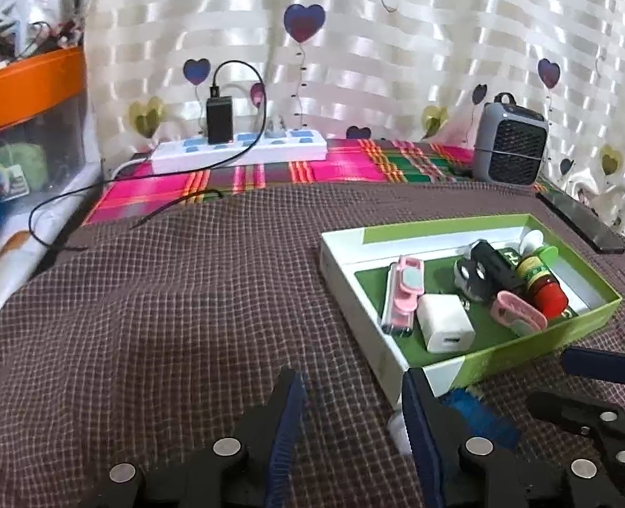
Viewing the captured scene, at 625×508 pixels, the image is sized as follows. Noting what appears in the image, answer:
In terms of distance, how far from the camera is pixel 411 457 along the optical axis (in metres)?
0.164

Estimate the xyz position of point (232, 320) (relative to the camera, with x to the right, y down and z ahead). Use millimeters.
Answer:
(-58, 47, 249)

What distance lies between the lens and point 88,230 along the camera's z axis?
340 millimetres

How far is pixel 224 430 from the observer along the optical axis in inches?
6.99

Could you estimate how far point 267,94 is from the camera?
53.3 cm

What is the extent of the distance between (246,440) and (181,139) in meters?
0.518

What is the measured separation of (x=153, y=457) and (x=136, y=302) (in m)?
0.128

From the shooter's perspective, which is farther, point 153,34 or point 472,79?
point 472,79

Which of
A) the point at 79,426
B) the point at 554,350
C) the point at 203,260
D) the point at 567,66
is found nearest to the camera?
the point at 79,426

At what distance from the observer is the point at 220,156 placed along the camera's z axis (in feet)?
1.557

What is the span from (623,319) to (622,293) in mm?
52

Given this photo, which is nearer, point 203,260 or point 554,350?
point 554,350

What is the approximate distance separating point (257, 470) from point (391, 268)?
23.2 cm

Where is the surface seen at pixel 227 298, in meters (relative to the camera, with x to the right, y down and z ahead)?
(-0.066, 0.033, 0.266)

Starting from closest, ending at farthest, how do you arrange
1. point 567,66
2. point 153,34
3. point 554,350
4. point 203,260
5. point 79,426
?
point 79,426, point 554,350, point 203,260, point 153,34, point 567,66

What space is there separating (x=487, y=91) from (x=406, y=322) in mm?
532

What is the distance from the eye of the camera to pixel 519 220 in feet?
1.105

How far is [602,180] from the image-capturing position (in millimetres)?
649

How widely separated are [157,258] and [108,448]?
7.08 inches

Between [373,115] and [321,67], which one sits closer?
[321,67]

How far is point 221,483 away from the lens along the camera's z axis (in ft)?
0.208

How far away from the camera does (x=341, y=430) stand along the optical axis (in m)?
0.181

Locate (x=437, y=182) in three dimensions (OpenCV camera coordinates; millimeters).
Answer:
(168, -100, 460)
